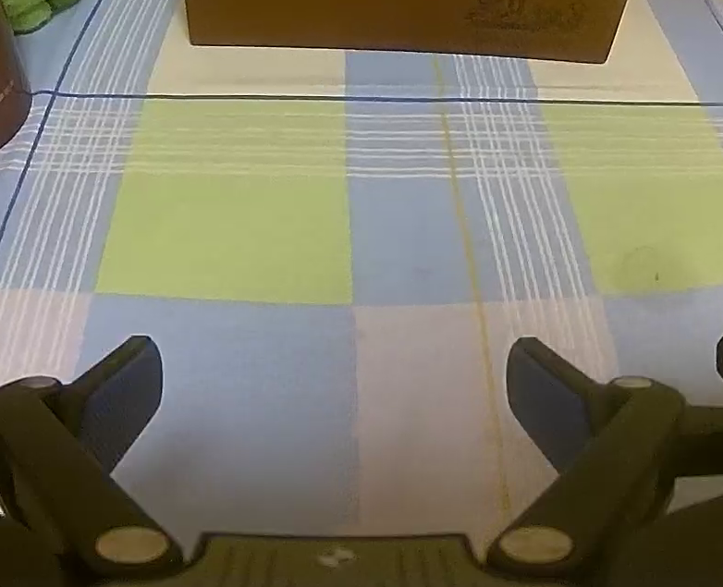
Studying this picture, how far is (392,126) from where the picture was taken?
1.546 ft

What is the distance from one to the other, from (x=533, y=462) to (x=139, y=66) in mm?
397

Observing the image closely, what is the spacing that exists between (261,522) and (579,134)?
34.4 cm

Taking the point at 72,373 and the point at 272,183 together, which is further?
the point at 272,183

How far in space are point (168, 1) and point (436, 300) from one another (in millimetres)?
358

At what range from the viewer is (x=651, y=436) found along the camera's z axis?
0.277 feet

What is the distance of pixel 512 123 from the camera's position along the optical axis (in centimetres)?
48.1

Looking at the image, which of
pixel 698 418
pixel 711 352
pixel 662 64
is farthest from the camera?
pixel 662 64

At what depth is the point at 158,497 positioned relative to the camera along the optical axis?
0.317 m

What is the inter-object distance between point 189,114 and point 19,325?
196 millimetres

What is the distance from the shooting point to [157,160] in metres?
0.441

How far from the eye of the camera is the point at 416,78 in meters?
0.501

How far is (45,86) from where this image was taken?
0.473 meters

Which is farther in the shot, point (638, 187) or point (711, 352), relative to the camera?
point (638, 187)

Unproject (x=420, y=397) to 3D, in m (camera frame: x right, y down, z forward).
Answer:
(0.030, 0.054, 0.357)

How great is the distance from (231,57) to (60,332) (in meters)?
0.258

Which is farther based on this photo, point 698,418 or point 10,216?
point 10,216

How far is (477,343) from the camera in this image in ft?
1.235

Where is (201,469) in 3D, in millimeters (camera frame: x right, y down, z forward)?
(-78, 88, 327)

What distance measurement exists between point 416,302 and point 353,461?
10.2 centimetres

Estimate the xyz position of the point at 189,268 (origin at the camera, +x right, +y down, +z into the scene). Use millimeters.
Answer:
(-100, -13, 394)

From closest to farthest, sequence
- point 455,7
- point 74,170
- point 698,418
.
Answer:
1. point 698,418
2. point 74,170
3. point 455,7

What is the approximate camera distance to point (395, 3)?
0.474 meters
